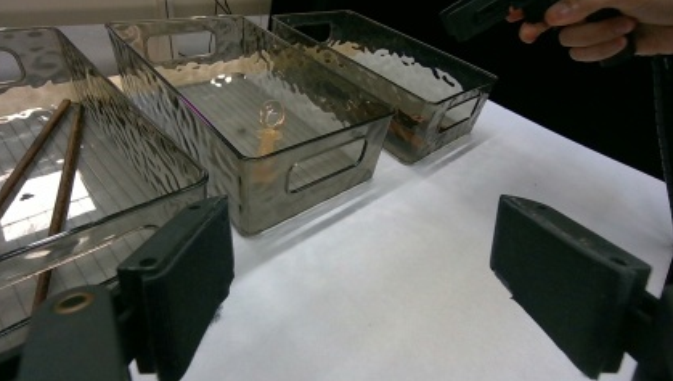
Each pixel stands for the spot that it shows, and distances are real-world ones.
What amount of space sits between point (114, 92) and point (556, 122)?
74.5 centimetres

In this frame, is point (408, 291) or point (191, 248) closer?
point (191, 248)

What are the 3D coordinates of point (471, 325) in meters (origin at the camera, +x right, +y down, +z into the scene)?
(0.095, 0.095, 0.244)

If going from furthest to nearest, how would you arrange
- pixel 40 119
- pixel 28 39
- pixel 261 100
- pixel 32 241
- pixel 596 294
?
pixel 261 100 → pixel 40 119 → pixel 28 39 → pixel 32 241 → pixel 596 294

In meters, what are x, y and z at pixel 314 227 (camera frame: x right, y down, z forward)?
(-0.019, 0.030, 0.288)

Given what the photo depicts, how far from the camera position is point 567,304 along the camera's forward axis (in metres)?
0.07

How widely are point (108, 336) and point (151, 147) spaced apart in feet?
0.72

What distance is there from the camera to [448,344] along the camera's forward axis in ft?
0.75

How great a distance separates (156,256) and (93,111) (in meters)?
0.33

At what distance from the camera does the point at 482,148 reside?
440 mm

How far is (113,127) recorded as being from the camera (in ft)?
0.97

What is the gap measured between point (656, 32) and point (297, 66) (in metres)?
0.31

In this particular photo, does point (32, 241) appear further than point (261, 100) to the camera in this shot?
No

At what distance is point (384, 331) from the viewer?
229 mm

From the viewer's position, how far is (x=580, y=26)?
0.28 metres

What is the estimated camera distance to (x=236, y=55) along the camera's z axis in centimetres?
45.0

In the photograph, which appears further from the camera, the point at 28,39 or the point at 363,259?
the point at 28,39

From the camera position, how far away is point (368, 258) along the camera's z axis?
0.27 metres

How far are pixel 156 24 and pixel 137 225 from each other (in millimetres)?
292

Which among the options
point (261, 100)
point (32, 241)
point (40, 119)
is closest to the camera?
point (32, 241)

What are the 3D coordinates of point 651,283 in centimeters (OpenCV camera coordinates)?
(27.9, 8.2, 30.7)

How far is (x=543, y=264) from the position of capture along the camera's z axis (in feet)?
0.26

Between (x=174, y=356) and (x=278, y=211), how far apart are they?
0.669ft
